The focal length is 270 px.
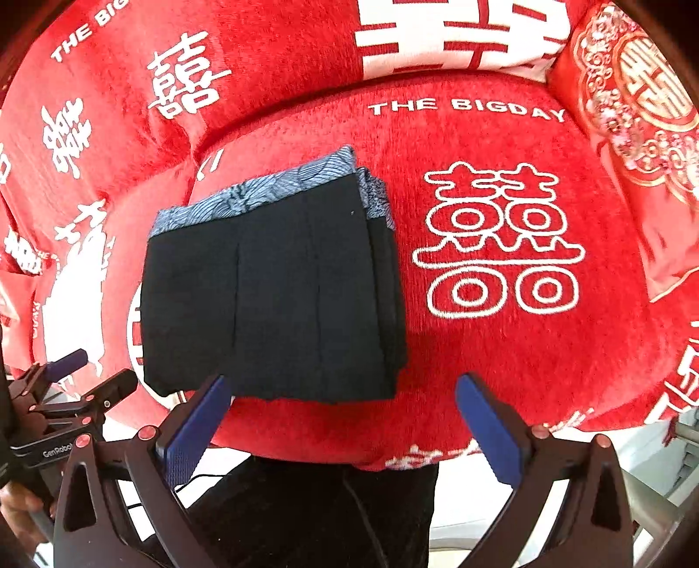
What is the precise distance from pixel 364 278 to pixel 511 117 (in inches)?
11.64

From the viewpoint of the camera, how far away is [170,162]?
0.39m

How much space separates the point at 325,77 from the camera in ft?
0.91

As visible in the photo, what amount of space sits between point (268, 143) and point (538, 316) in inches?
15.02

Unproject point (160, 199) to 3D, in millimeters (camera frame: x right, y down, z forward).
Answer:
(-337, -173, 384)

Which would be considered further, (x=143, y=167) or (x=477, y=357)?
(x=143, y=167)

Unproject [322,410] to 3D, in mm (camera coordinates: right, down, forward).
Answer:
(-21, 109, 237)

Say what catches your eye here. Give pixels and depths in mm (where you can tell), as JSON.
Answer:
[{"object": "red embroidered cushion", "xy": [633, 109]}, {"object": "large outlined white character", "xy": [498, 240], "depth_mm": 210}]

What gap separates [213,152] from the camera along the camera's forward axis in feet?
1.20

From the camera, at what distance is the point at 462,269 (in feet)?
0.70

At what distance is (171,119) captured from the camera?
0.985 ft

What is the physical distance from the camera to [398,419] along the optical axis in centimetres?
21.5

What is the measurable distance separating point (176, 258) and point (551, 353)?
36.7cm

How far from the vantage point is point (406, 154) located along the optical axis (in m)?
0.25

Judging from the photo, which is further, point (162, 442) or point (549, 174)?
point (549, 174)

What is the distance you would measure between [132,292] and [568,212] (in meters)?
0.62

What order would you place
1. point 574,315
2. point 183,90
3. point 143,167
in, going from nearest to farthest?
point 574,315
point 183,90
point 143,167

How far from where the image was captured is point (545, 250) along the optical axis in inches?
7.72
